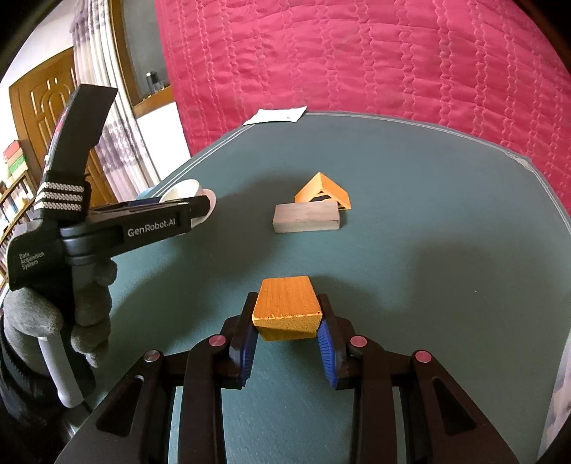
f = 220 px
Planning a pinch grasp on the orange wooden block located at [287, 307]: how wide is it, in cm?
3.0
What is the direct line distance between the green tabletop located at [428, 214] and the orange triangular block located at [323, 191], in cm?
11.4
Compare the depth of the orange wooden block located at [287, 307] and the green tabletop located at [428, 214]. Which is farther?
green tabletop
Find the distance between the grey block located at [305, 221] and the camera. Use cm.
19.0
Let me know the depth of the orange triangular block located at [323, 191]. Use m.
0.198
